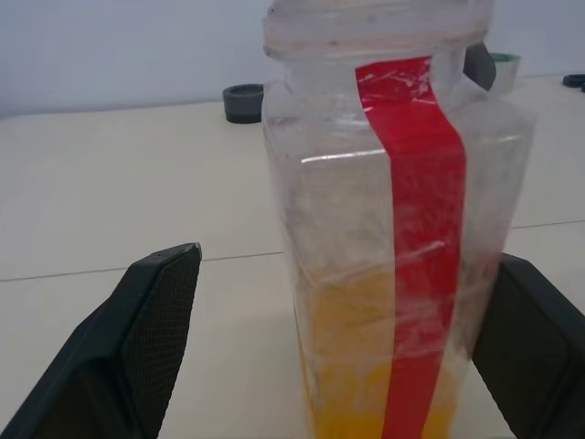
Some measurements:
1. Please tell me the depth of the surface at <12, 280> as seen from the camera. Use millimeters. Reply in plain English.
It's roughly 232 mm from the lens.
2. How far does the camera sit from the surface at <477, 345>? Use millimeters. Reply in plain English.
That's 81 mm.
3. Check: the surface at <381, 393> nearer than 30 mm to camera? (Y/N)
N
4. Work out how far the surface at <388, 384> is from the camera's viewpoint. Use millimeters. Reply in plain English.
Approximately 73 mm.
